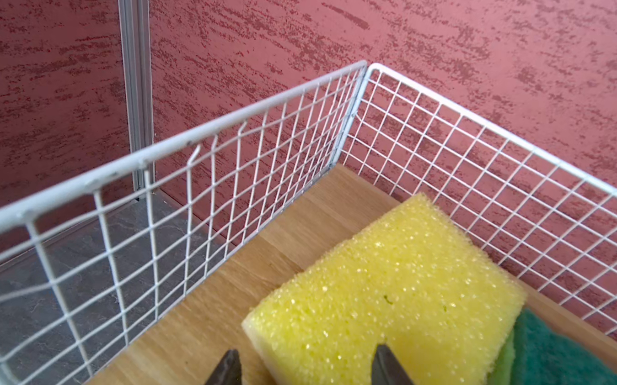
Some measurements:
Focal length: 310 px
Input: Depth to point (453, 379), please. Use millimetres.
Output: Along the camera's viewing axis, point (453, 379) is 108 millimetres out.
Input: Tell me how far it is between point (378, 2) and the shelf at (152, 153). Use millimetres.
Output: As the crow flies, point (378, 2) to the shelf at (152, 153) is 342 millimetres.
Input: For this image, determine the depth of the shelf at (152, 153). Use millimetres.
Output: The shelf at (152, 153) is at a depth of 76 millimetres.
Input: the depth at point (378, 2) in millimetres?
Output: The depth at point (378, 2) is 339 millimetres.
